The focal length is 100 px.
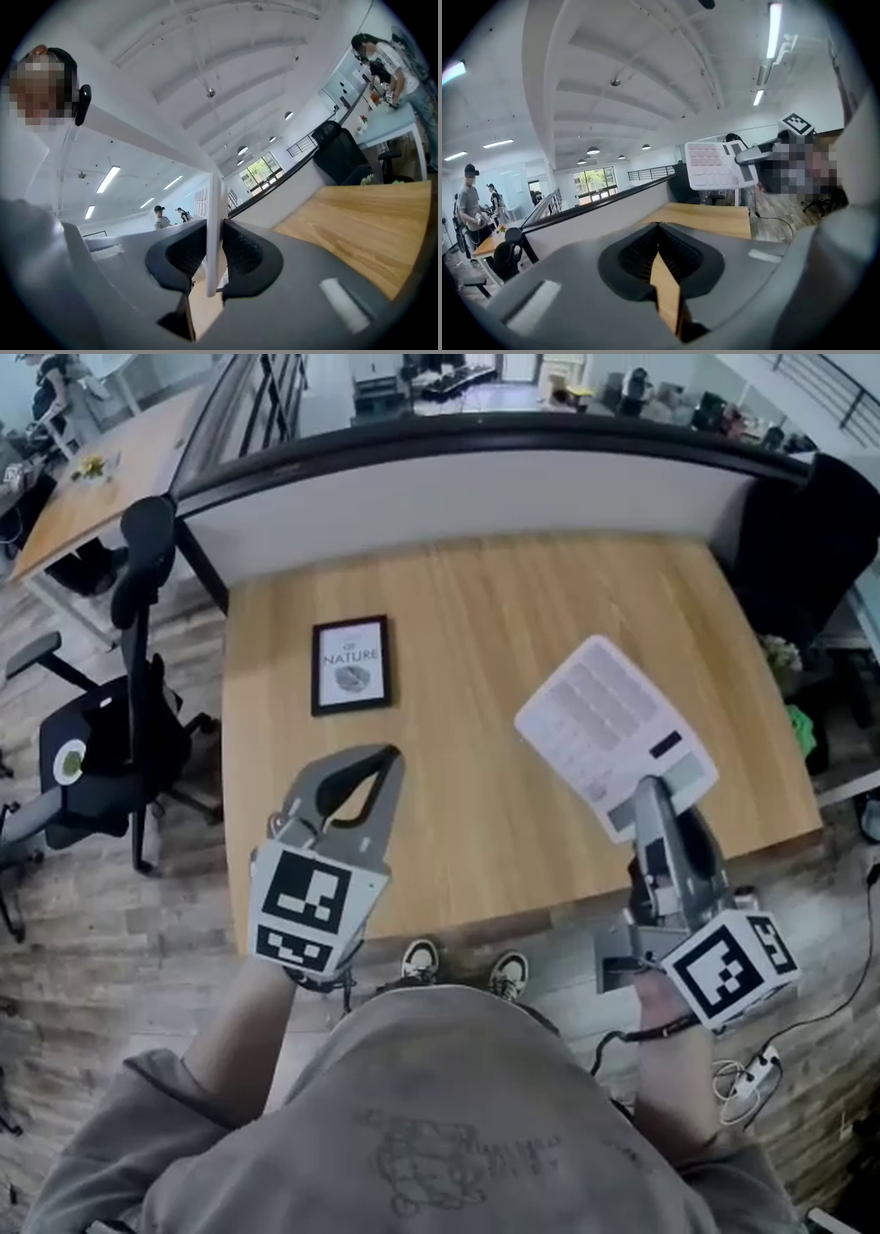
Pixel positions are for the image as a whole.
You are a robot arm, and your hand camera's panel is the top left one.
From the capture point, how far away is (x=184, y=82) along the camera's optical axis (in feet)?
6.163

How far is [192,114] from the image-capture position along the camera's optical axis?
303.8cm

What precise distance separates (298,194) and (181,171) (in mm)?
5660

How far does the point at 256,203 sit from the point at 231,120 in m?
4.313

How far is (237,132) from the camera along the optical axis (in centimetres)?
534.1

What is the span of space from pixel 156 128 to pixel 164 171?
12.902 feet

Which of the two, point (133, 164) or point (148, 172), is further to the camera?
point (148, 172)

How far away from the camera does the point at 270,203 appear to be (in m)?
0.747

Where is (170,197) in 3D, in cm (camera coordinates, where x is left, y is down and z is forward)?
(296.1, 158.0, 589.9)

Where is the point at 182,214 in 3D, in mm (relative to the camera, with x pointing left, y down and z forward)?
(1529, 1853, 4152)

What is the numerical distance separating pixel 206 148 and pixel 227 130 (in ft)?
4.341

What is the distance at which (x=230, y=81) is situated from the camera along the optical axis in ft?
8.417

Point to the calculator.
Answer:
(214,219)

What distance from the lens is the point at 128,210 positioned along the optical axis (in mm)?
4924

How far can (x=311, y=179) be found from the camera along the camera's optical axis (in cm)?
70.1

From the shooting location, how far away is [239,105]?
368.3 centimetres

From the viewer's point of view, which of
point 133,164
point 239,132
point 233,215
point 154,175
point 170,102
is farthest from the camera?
point 239,132

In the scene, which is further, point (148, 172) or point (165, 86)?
point (148, 172)
